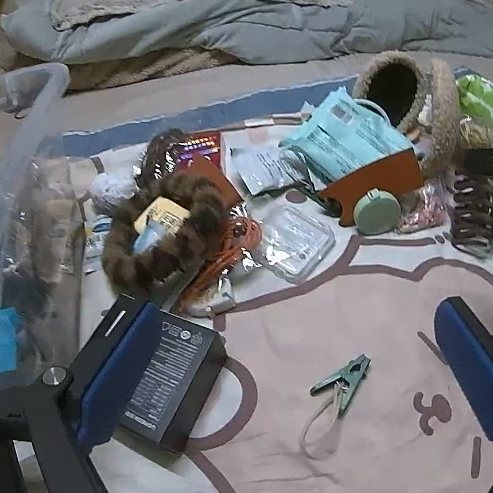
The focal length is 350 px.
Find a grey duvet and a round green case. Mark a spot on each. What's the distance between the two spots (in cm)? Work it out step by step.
Grey duvet: at (299, 23), depth ~ 68.2 cm
Round green case: at (376, 206), depth ~ 35.3 cm
Difference across the image ~ 39.5 cm
Depth difference = 68.2 - 35.3 = 32.9 cm
Distance = sqrt(difference across the image**2 + depth difference**2) = sqrt(39.5**2 + 32.9**2) = 51.4 cm
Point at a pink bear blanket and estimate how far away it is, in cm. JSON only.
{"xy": [356, 470], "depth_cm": 19.9}
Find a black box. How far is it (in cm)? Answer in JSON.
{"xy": [167, 376], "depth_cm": 21.7}
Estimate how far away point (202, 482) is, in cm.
19.5
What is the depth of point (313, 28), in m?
0.688
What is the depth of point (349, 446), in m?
0.215
